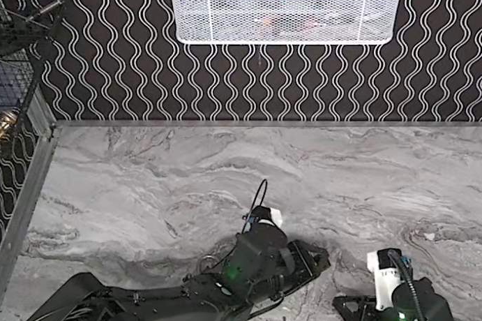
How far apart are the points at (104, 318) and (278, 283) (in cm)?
31.3
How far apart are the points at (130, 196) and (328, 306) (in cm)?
47.1
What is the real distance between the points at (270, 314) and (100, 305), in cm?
46.1
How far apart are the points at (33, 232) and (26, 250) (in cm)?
3.8
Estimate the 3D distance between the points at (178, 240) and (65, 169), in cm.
33.0
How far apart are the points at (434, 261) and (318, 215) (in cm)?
24.2
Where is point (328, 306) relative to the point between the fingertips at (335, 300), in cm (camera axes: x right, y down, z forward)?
-0.4, 3.0, 7.8
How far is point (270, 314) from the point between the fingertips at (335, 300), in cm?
13.3
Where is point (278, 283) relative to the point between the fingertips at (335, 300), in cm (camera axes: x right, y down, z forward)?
-9.7, -4.6, -9.1
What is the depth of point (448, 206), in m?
1.087
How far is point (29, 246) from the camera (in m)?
1.023
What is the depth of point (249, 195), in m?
1.102
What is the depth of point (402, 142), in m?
1.200
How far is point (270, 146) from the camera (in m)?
1.186
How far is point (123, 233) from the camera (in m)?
1.040
